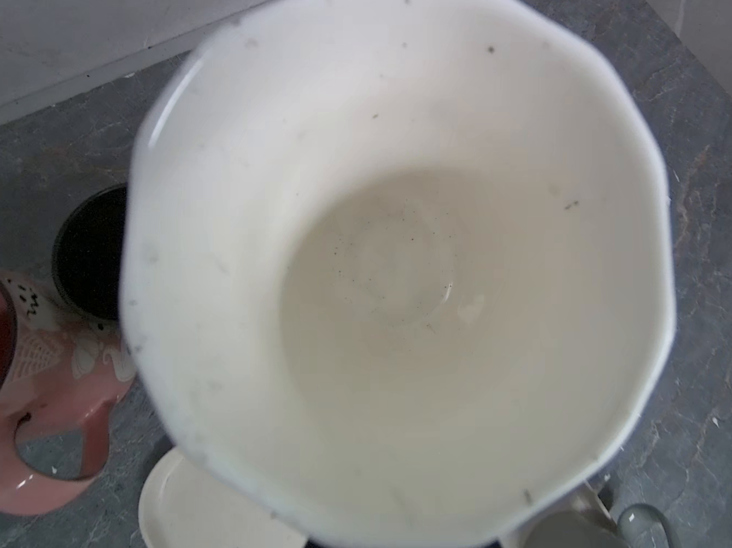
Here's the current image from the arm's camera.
Input: Which object, pixel x=690, y=507 or the black mug at x=91, y=254, has more distance to the camera?
Output: Pixel x=690, y=507
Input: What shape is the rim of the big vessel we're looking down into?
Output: Its rim is roughly round with gently angled, wavy edges.
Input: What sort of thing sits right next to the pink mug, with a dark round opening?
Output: A black cup
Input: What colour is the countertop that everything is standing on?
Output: The countertop is grey with thin lighter and brownish veins.
Input: camera to pixel x=666, y=396 distance pls
Output: 31.5 cm
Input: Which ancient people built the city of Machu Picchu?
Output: The Inca built Machu Picchu.
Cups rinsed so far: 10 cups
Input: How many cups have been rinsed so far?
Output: 10 cups
